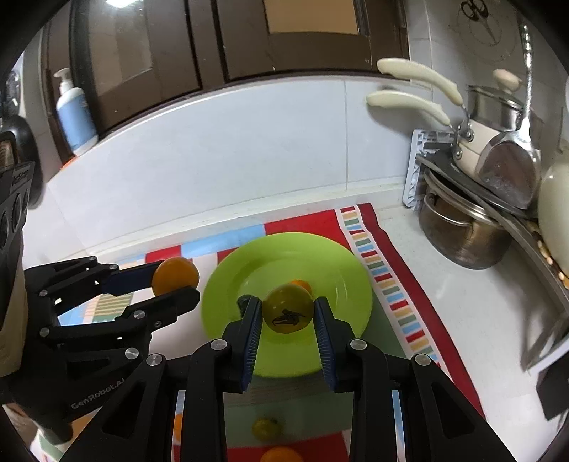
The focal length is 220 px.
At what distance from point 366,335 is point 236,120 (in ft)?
1.102

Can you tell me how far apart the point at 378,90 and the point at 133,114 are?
0.424 m

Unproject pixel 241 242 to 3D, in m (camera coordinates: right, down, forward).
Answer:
(-0.079, -0.004, 0.368)

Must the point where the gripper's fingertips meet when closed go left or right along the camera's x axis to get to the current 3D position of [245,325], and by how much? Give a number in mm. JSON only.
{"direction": "left", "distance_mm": 20}

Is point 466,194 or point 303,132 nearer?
point 466,194

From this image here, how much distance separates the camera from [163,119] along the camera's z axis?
0.245 meters

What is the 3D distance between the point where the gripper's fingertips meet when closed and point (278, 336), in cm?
13.6

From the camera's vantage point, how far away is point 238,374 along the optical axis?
0.219 feet

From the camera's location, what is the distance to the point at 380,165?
363 mm

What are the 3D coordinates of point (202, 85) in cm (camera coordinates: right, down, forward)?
(-14.4, -26.8, 27.6)

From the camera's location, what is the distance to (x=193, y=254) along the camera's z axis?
0.365 m

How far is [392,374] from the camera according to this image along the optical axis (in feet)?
0.207

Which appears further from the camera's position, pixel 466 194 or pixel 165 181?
pixel 165 181

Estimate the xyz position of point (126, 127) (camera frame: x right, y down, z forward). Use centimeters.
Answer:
(-26.0, -18.8, 24.3)

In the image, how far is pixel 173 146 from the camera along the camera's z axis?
276mm

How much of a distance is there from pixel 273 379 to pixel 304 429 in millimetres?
68

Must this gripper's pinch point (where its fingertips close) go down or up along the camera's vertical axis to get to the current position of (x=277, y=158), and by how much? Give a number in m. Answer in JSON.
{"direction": "up", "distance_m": 0.172}

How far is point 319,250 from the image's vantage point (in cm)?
32.5

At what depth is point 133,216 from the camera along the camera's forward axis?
1.099ft

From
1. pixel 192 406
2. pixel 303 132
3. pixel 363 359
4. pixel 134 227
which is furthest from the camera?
pixel 134 227

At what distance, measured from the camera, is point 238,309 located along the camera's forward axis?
0.892 ft

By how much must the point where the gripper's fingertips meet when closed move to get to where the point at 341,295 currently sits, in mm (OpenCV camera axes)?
(66, 29, 138)

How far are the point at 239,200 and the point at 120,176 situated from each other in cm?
22.4

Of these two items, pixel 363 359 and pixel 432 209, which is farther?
pixel 432 209

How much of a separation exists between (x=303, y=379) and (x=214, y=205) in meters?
0.301

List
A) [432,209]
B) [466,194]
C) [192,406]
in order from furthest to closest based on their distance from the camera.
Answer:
[432,209]
[466,194]
[192,406]
